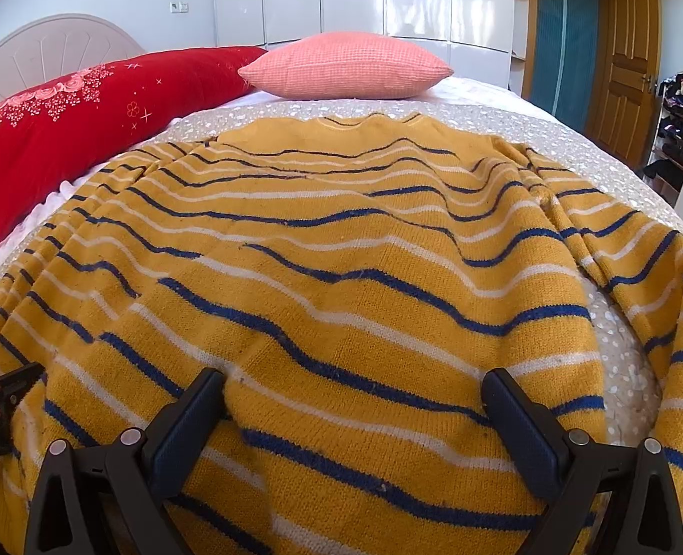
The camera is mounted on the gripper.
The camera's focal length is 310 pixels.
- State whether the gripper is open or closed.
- open
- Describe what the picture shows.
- A yellow sweater with navy and pale stripes lies on a bed with red and pink pillows behind it, while dark gripper fingers reach in from the bottom of the view.
- From the viewpoint of this shot, is the surface at (158, 65) under 22 cm away?
- no
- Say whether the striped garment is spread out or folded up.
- spread out
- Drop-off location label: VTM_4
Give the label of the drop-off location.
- VTM_4
